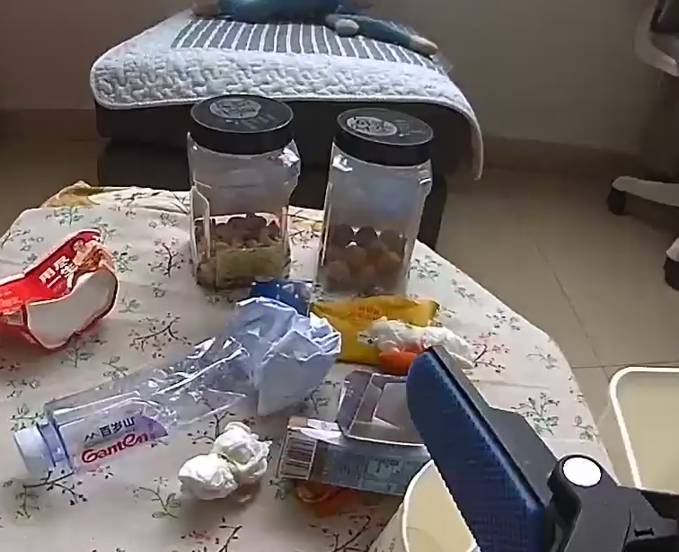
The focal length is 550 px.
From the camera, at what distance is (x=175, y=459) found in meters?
0.362

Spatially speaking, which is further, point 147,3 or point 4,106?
point 4,106

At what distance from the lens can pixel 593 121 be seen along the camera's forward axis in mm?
1439

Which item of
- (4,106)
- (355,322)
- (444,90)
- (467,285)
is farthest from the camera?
(4,106)

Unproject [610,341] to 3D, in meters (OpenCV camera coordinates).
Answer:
(0.515, 0.132, 0.947)

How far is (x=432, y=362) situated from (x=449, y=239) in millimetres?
1064

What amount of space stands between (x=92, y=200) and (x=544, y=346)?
0.521m

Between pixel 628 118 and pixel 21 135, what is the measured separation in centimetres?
174.9

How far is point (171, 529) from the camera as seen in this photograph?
1.045ft

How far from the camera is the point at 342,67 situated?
75.1 cm

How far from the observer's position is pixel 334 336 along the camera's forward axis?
412 millimetres

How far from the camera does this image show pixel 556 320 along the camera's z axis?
3.206ft

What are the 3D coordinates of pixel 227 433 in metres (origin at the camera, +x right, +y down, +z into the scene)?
(-0.070, 0.106, 0.357)

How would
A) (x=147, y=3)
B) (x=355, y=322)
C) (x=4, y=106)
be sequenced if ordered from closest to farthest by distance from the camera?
(x=355, y=322) < (x=147, y=3) < (x=4, y=106)

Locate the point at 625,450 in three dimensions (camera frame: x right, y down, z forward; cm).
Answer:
(25.5, 15.2, 41.6)

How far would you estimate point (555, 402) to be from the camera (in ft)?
1.494

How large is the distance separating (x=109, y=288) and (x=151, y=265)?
0.307 ft

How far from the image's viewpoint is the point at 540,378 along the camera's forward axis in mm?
478

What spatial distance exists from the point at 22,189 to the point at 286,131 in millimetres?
940

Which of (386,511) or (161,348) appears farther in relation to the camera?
(161,348)

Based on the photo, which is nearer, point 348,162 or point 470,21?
point 348,162

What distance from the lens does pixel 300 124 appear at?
747mm

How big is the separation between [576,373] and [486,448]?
2.877 feet
